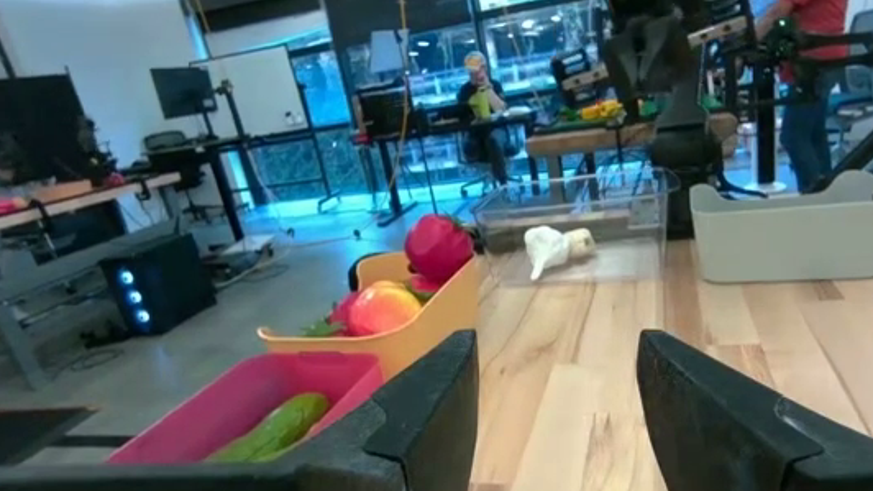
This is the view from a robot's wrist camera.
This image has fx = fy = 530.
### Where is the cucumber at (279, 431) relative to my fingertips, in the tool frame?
left 17.1 cm, then down 17.9 cm, then forward 21.0 cm

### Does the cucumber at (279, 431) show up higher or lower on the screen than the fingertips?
lower

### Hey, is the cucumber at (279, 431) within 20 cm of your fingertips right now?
no

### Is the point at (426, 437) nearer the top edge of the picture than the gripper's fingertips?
no

